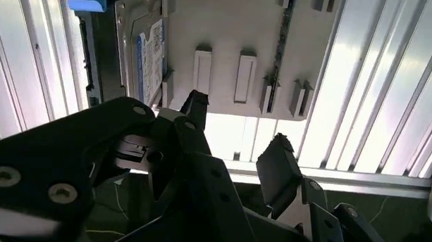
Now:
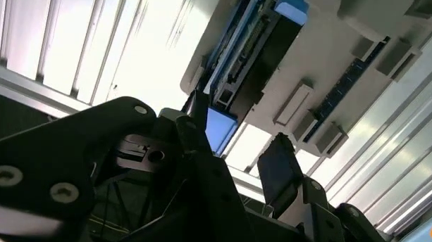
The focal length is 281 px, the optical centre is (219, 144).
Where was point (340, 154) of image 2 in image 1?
[324, 110]
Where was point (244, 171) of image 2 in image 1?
[234, 159]
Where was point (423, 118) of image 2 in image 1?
[400, 38]
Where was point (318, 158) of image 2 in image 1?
[302, 122]
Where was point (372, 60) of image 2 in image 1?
[294, 3]
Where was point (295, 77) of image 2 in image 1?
[234, 52]
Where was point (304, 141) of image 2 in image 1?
[268, 111]
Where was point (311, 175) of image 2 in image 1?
[305, 141]
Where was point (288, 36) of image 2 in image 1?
[110, 27]
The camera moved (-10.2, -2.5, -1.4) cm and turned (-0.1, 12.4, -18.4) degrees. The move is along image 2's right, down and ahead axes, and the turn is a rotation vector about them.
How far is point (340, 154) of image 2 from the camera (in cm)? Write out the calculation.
Match in image 1: (324, 110)
Lens distortion: small
With the camera's turn undone = (324, 110) rotated by (0.1, -12.4, 18.4) degrees = (265, 135)
Parallax in x = 265 - 340 = -75 px
Pixels from centre = 265 - 219 = 46 px
Depth = (focal length × move right - pixels from centre × move ahead) / parallax = (281 × (-10.2) - 46 × (-1.4)) / (-75) = (-2866.2 - (-64.4)) / (-75) = -2801.8 / (-75) = 37.4 cm
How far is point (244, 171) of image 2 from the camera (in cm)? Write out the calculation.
Match in image 1: (234, 159)
Lens distortion: small
With the camera's turn undone = (234, 159) rotated by (0.1, -12.4, 18.4) degrees = (168, 153)
Parallax in x = 168 - 244 = -76 px
Pixels from centre = 168 - 219 = -51 px
Depth = (focal length × move right - pixels from centre × move ahead) / parallax = (281 × (-10.2) - (-51) × (-1.4)) / (-76) = (-2866.2 - 71.4) / (-76) = -2937.6 / (-76) = 38.7 cm
